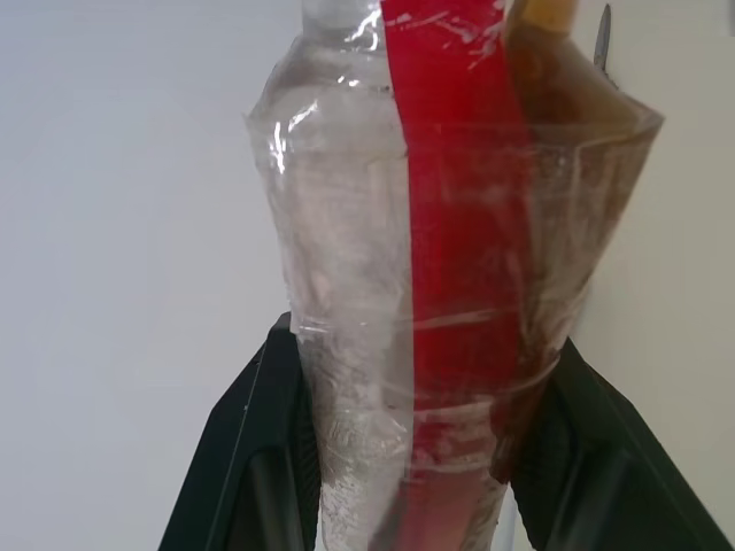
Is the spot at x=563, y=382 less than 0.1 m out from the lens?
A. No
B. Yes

B.

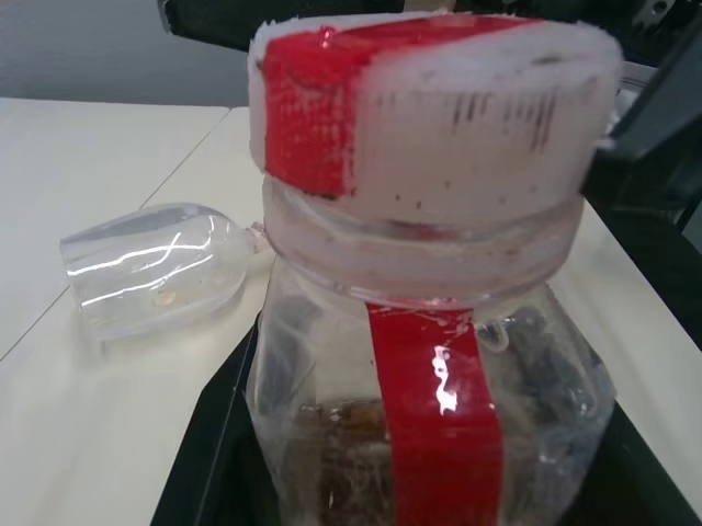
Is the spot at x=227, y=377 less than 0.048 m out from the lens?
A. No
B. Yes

A.

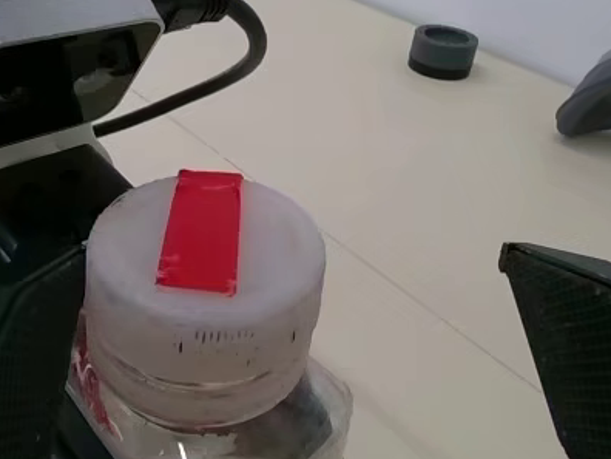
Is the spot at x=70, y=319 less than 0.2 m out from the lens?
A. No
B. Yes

B.

